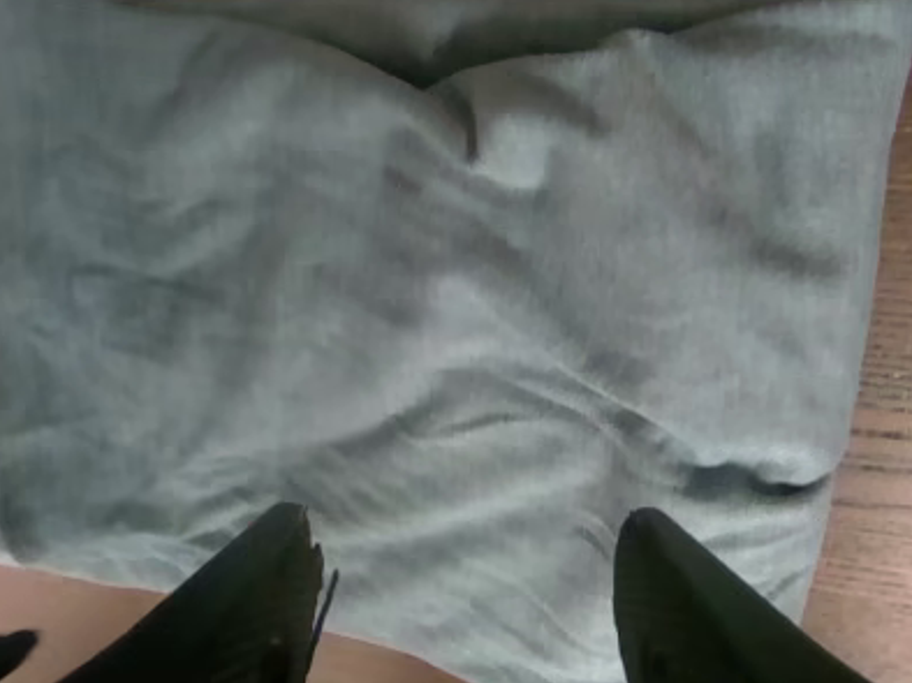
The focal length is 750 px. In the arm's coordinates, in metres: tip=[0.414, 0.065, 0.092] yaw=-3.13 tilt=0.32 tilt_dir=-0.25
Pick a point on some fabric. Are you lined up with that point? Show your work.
Fabric: pixel (427, 246)
Spot straight below the gripper: (572, 315)
Error right in the picture ≈ -0.035 m
Error up in the picture ≈ 0.011 m
Picture right, in the arm's axes = (cos(yaw), sin(yaw)) = (cos(-3.13), sin(-3.13)) = (-1.000, -0.012)
Picture up, in the arm's axes = (-sin(yaw), cos(yaw)) = (0.012, -1.000)
Move = error right × picture right + error up × picture up = -0.035 × (-1.000, -0.012) + 0.011 × (0.012, -1.000) = (0.035, -0.011) m
Target = tip + move = (0.414, 0.065) + (0.035, -0.011) = (0.449, 0.054) m
Distance to move = √(0.035² + (-0.011)²) = 0.037 m
Lined up (within 0.02 m)? 0.037 ≥ 0.02, so no
